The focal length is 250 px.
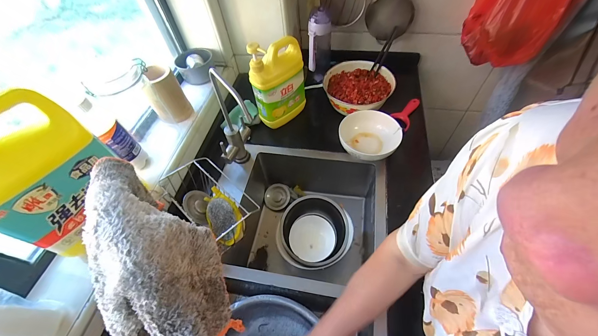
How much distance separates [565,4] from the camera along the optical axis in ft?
1.80

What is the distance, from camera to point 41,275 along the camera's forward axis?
45.0cm

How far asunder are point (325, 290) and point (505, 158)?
0.39 m

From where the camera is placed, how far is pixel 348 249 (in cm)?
65.3

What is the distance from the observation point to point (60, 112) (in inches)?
14.05

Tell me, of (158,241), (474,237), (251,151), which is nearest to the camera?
(158,241)

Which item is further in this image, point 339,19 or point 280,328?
point 339,19

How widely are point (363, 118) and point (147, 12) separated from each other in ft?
2.13

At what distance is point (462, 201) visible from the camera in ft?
0.89

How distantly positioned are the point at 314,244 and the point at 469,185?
47.9cm

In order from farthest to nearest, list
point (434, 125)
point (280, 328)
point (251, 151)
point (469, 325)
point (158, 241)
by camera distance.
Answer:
point (434, 125) > point (251, 151) > point (280, 328) > point (469, 325) > point (158, 241)

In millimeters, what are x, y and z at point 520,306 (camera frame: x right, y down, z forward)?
(189, 118, 215)

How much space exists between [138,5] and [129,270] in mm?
751

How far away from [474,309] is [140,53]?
0.96m

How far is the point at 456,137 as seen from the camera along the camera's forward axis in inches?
42.84

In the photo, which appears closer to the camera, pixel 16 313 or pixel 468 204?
pixel 468 204

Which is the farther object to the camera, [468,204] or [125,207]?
[468,204]

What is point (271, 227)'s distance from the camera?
2.498ft

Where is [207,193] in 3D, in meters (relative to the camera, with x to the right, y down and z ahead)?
(-0.218, 0.061, 0.603)

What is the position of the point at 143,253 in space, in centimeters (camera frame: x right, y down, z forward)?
(-12.7, 7.0, 20.5)

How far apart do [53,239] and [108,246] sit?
31.6 cm

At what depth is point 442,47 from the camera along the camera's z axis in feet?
2.77

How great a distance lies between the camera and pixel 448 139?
1092mm
